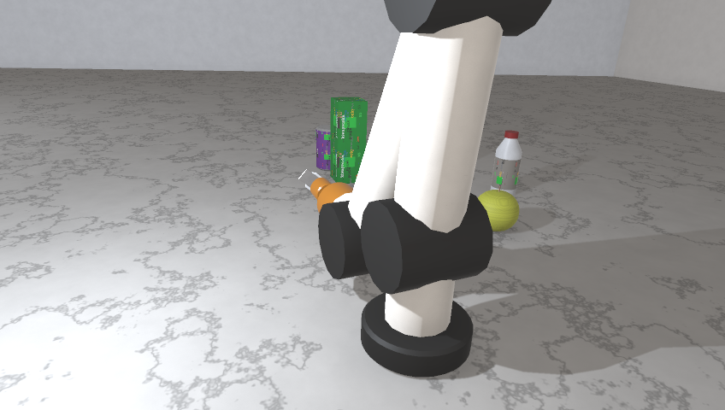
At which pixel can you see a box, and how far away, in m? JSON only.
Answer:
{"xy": [347, 137], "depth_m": 1.054}

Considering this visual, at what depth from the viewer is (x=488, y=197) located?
83.1cm

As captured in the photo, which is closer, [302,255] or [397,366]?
[397,366]

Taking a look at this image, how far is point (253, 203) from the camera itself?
95.3 centimetres

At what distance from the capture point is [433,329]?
1.639 feet

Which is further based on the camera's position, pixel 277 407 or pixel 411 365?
pixel 411 365

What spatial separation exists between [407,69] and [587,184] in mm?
910

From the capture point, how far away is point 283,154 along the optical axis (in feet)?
4.36

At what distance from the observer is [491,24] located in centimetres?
36.9

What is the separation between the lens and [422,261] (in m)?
0.44

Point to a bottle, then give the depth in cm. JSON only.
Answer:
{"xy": [507, 163], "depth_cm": 102.1}

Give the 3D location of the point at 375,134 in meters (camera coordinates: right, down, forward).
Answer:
(0.014, -0.075, 0.477)

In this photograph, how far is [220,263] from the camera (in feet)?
2.33

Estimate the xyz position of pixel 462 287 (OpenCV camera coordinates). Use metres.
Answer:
(0.147, 0.122, 0.667)

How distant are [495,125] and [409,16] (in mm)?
1565

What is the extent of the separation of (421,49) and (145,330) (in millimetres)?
455

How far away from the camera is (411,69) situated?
1.338ft

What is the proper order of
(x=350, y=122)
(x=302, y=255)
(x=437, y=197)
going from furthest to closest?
(x=350, y=122) > (x=302, y=255) > (x=437, y=197)

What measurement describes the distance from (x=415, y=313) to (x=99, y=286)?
1.486ft
